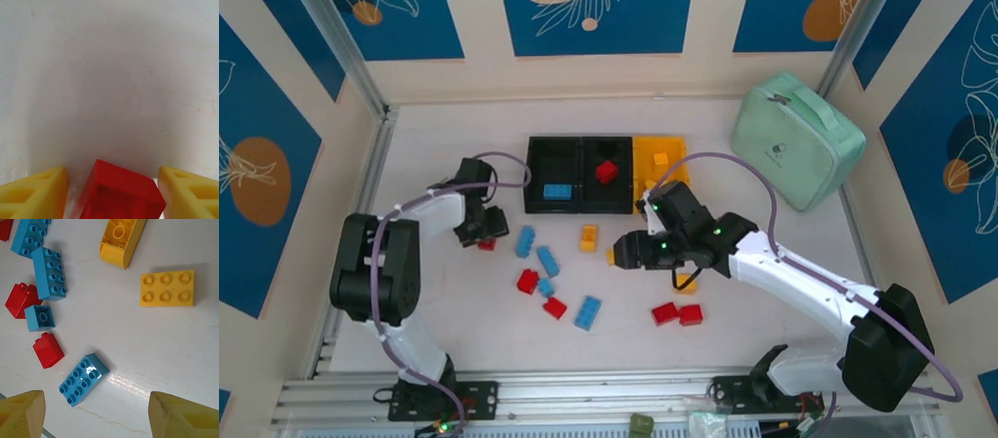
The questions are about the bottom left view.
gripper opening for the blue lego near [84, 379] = 0.03 m.
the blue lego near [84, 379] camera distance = 0.24 m.
